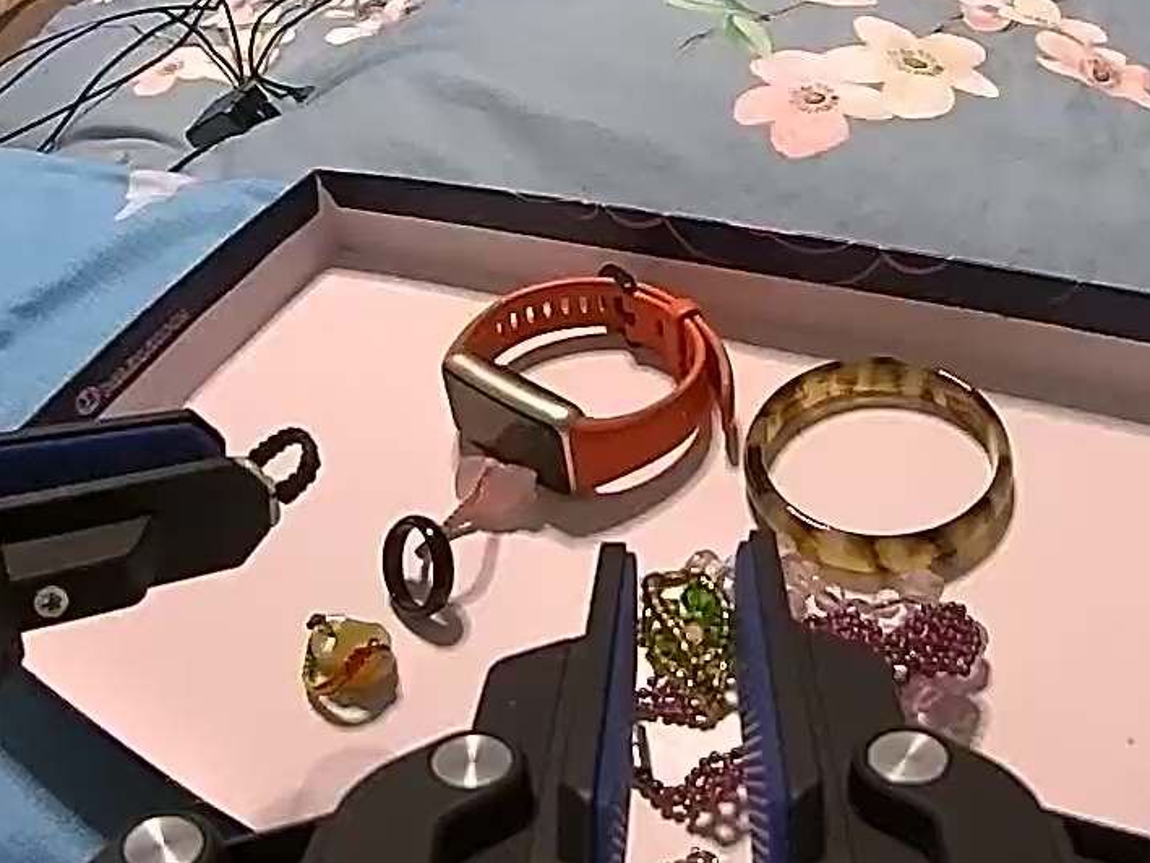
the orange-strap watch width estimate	7 cm
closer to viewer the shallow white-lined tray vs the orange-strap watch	the shallow white-lined tray
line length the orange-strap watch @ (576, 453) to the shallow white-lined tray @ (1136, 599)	13 cm
